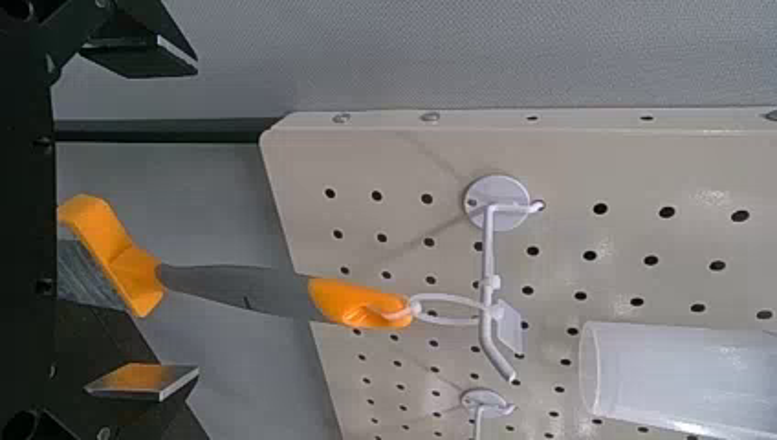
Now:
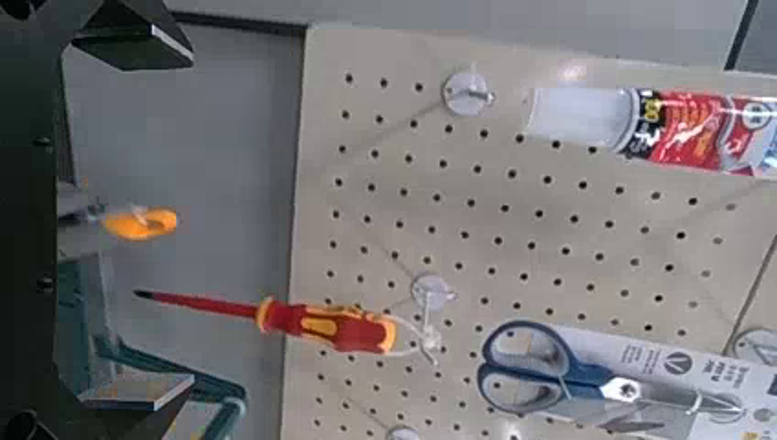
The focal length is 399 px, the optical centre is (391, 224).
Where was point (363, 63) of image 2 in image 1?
[345, 177]
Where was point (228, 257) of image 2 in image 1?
[266, 341]
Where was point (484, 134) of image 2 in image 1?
[533, 252]
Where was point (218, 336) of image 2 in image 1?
[281, 398]
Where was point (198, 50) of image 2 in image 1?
[158, 154]
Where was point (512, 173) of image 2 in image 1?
[579, 294]
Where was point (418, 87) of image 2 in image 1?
[426, 198]
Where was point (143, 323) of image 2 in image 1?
[214, 385]
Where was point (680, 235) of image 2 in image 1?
out of view
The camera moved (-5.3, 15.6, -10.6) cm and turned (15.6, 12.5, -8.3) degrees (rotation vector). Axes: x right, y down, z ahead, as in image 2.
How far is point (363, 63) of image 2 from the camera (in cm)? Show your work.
Match in image 1: (345, 177)
Lens distortion: small
Corrected for the turn = (345, 177) rotated by (-15.6, -12.5, 8.3) degrees = (252, 274)
Parallax in y = 274 - 63 = 211 px
Pixels from centre = 274 - 224 = 50 px
Depth = (focal length * move down - pixels from centre * move ahead) / parallax = (399 * 15.6 - 50 * (-10.6)) / 211 = (6224.4 - (-530)) / 211 = 6754.4 / 211 = 32.0 cm
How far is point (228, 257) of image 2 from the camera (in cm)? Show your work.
Match in image 1: (266, 341)
Lens distortion: small
Corrected for the turn = (266, 341) rotated by (-15.6, -12.5, 8.3) degrees = (107, 462)
Parallax in y = 462 - 257 = 205 px
Pixels from centre = 462 - 224 = 238 px
Depth = (focal length * move down - pixels from centre * move ahead) / parallax = (399 * 15.6 - 238 * (-10.6)) / 205 = (6224.4 - (-2522.8)) / 205 = 8747.2 / 205 = 42.7 cm
